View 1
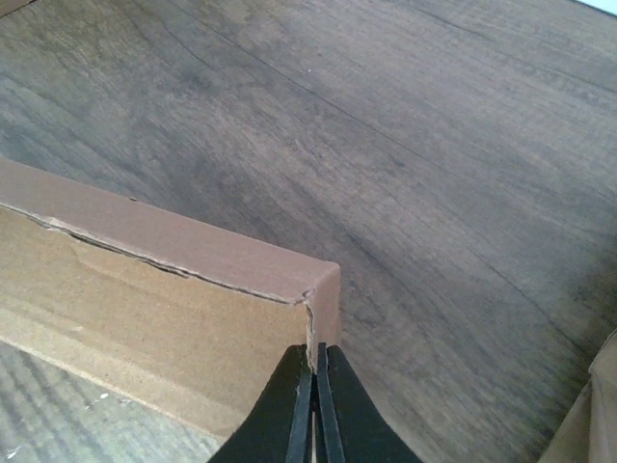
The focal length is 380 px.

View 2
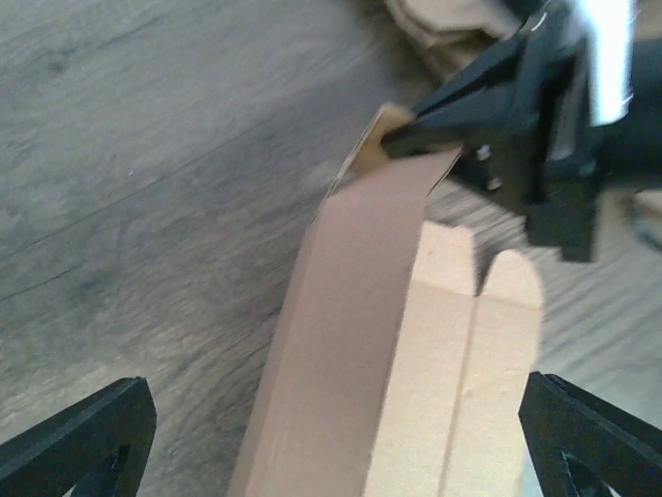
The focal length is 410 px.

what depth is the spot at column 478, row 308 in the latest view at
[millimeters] 295 mm
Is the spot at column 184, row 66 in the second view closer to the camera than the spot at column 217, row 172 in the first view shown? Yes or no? no
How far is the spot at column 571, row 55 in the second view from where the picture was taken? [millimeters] 145 mm
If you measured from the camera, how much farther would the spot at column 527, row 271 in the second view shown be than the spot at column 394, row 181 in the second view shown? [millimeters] 125 mm
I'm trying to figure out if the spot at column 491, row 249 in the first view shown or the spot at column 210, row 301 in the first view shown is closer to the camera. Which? the spot at column 210, row 301 in the first view shown
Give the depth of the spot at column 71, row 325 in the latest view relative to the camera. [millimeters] 285 mm
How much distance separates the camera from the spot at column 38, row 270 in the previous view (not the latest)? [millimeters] 143 mm
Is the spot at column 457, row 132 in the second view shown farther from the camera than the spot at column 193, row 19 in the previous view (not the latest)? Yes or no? no
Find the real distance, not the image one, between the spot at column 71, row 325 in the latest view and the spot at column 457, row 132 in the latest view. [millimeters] 284 mm
